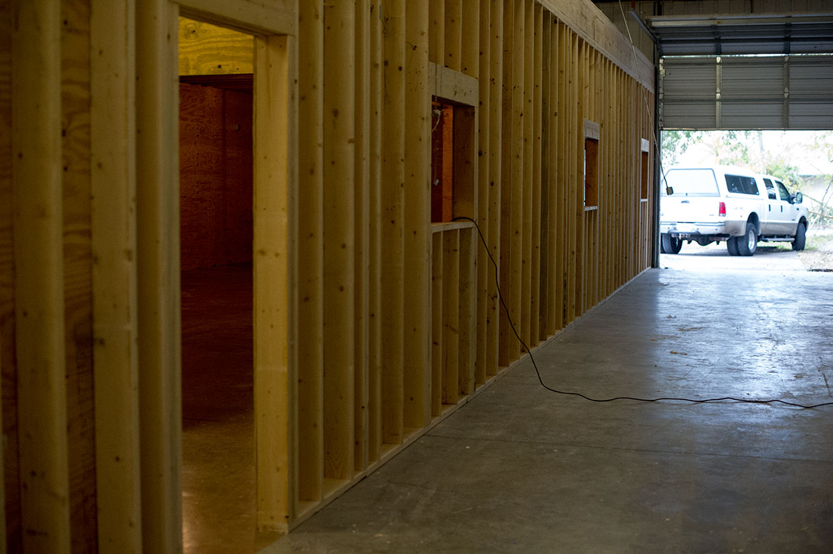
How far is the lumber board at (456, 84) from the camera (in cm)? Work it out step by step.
Opposite edges: (428, 77), (478, 93)
Actual span ≈ 36.4 cm
Span in pixels = √((478 - 428)² + (93 - 77)²) = 52 px
Focal length ≈ 900 px
Depth = focal length × actual span / span in pixels = 900 × 36.4 / 52 = 630.0 cm
